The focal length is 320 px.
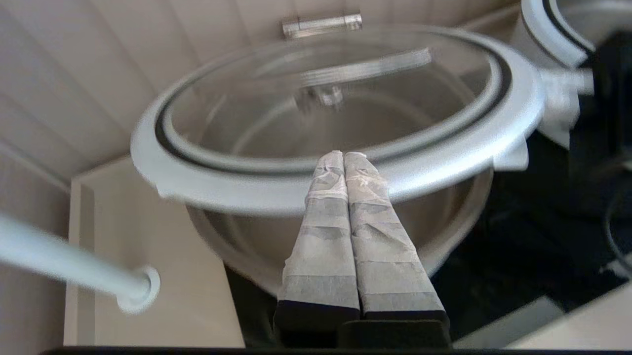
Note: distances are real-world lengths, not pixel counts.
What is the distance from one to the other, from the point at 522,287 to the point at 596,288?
0.074 meters

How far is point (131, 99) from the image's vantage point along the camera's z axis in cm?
45.8

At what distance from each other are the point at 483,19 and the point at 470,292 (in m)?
0.493

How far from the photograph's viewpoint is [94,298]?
1.320ft

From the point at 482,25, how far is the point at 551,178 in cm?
32.1

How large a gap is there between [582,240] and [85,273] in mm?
537

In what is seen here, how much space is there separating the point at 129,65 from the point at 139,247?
24.6 cm

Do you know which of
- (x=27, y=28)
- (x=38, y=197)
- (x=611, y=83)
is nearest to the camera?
(x=611, y=83)

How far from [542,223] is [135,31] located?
1.820 ft

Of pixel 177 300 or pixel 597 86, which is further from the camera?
pixel 177 300

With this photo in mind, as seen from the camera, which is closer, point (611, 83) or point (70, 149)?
point (611, 83)

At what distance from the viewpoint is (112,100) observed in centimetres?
44.8

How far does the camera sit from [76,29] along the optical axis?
375mm

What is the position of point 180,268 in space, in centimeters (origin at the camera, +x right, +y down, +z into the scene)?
(-17.6, 11.0, 41.1)

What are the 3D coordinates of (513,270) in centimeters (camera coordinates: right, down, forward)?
(22.1, 9.9, 35.9)

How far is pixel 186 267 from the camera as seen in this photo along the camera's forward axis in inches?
16.15

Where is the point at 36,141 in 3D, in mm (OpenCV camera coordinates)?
(-396, -58, 449)

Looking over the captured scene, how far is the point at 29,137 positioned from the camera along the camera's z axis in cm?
44.1

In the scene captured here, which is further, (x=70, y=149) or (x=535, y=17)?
(x=70, y=149)

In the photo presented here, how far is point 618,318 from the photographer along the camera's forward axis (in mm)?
324

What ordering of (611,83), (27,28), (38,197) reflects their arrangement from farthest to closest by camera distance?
(38,197) > (27,28) > (611,83)

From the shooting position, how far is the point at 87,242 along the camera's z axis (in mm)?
438

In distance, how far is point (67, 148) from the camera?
1.551 ft
